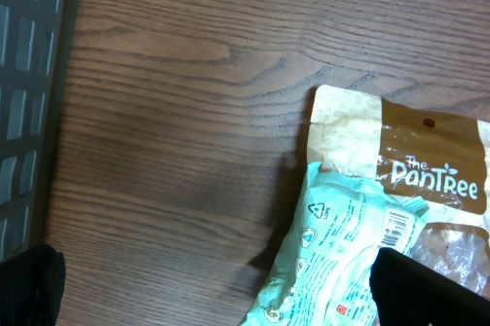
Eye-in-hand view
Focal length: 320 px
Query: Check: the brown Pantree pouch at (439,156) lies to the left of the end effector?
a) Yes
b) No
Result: b)
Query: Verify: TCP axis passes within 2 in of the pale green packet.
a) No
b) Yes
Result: a)
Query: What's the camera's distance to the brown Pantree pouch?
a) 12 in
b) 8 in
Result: b)
